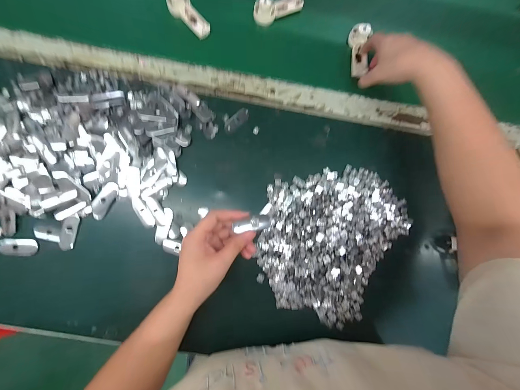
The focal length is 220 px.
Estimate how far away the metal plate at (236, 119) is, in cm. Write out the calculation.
Endpoints: (224, 130), (248, 110)
Physical span: about 5.1 cm
Span in the image = sqrt((248 - 224)^2 + (130 - 110)^2) = 31 px
Distance = focal length * physical span / span in the image = 220 * 5.1 / 31 = 36.2 cm
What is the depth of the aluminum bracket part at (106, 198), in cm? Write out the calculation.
Endpoints: (117, 184), (93, 217)
Physical span: about 6.3 cm
Span in the image = sqrt((117 - 93)^2 + (217 - 184)^2) = 41 px
Distance = focal length * physical span / span in the image = 220 * 6.3 / 41 = 33.8 cm
